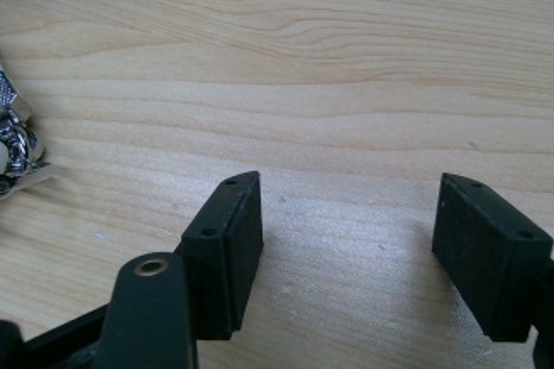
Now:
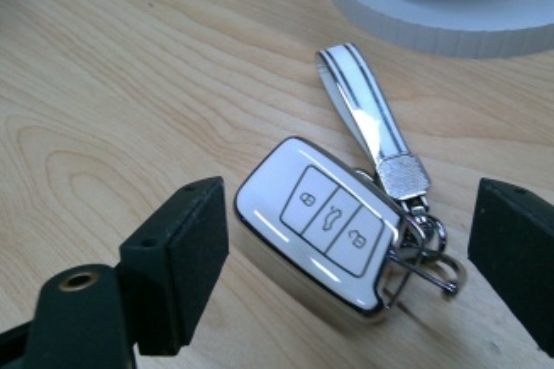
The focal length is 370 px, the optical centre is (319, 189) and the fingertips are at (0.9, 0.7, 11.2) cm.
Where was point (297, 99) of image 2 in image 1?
out of view
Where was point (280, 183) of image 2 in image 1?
out of view
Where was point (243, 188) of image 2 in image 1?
out of view
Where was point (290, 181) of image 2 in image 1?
out of view
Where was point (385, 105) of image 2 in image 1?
out of view
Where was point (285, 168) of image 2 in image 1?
out of view
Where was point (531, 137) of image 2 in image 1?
[164, 39]
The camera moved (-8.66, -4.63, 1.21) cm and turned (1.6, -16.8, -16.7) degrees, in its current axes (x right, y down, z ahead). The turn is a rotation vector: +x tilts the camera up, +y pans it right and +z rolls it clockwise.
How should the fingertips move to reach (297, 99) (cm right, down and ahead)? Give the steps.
Same point in image 1: out of view, so can't triangulate
Depth by eye ≈ 17.8 cm
Right of the camera = (x - centre x) × depth / focal length = (297 - 319) × 17.8 / 370 = -1.1 cm
Down from the camera = (y - centre y) × depth / focal length = (99 - 189) × 17.8 / 370 = -4.3 cm
Offset = (right, down, depth) - fingertips = (-1.1, -4.3, 17.8) - (0.9, 0.7, 11.2) = (-2.0, -5.0, 6.6) cm
Between the fingers? no
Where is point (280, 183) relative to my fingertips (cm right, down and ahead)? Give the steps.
Same point in image 1: out of view, so can't triangulate
Depth by eye ≈ 12.8 cm
Right of the camera = (x - centre x) × depth / focal length = (280 - 319) × 12.8 / 370 = -1.3 cm
Down from the camera = (y - centre y) × depth / focal length = (183 - 189) × 12.8 / 370 = -0.2 cm
Offset = (right, down, depth) - fingertips = (-1.3, -0.2, 12.8) - (0.9, 0.7, 11.2) = (-2.2, -0.9, 1.6) cm
Between the fingers? no
